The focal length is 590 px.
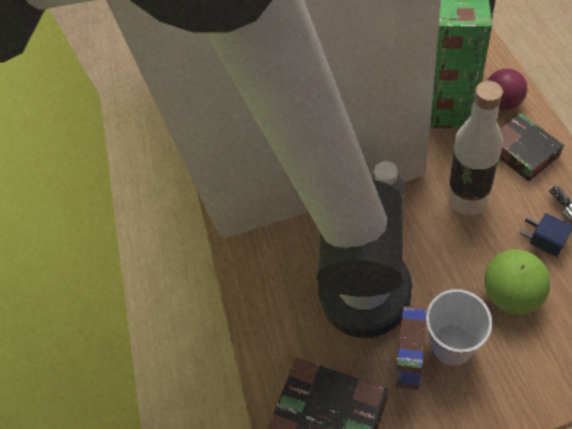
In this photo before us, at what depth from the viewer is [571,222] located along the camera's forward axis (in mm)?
785

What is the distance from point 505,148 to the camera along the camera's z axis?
0.85m

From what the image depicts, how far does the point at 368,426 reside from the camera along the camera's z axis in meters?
0.67

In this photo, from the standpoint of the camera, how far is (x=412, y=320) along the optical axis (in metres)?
0.68

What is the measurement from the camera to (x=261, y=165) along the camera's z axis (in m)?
0.75

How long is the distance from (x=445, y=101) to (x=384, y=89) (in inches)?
8.22

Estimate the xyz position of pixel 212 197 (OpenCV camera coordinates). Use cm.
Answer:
(-9.5, -2.3, 78.3)

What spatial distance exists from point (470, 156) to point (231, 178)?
304 millimetres

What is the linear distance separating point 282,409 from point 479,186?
0.37 metres

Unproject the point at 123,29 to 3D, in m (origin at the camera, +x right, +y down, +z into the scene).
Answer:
(-0.147, -0.169, 0.544)

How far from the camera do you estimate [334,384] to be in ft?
2.28

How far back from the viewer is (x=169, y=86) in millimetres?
609

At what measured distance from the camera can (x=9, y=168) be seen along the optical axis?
1106 mm

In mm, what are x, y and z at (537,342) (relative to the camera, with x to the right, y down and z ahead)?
(316, 161, 725)

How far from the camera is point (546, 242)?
0.76 meters

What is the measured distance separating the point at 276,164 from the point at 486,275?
30.2 cm
